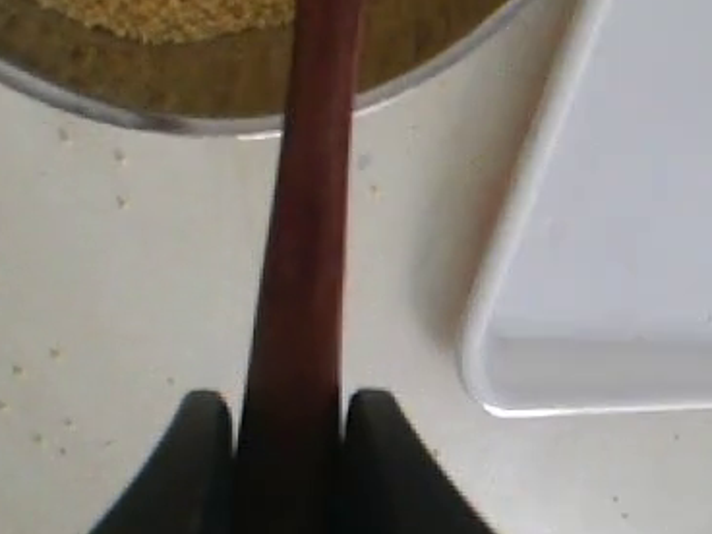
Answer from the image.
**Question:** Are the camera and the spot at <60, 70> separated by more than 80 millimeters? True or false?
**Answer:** true

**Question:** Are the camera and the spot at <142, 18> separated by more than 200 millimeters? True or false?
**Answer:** false

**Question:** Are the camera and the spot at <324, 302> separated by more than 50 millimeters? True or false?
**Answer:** true

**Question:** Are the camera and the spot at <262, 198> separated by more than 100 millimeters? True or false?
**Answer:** true

